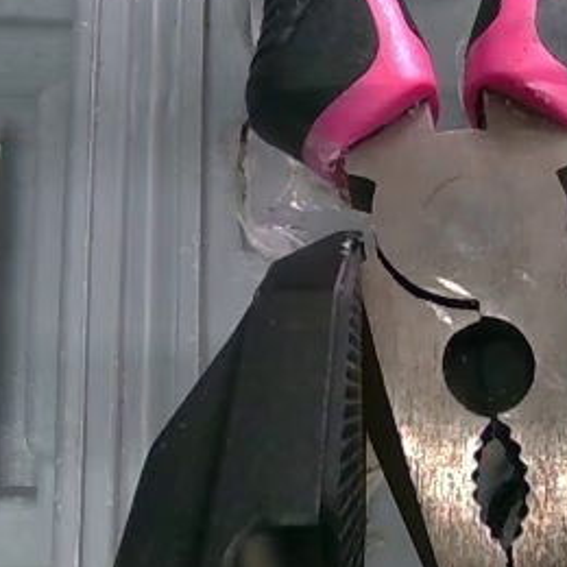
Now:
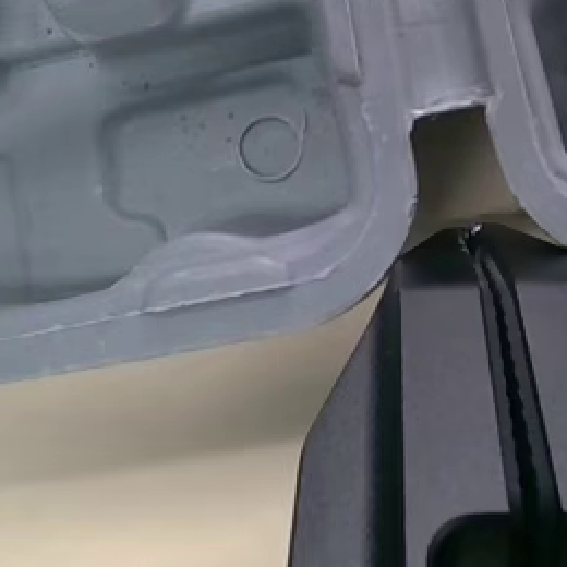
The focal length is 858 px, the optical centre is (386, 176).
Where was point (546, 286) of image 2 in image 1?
out of view
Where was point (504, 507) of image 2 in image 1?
out of view
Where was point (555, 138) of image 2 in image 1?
out of view
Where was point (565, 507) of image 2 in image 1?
out of view
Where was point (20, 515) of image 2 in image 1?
out of view
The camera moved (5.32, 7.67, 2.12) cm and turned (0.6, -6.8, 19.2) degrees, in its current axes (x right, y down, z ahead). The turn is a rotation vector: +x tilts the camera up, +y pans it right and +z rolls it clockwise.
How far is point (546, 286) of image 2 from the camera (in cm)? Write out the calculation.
Match in image 1: out of view, so can't triangulate
Estimated depth ≈ 8.4 cm
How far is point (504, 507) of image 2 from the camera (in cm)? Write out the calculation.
Match in image 1: out of view, so can't triangulate
Estimated depth ≈ 5.9 cm
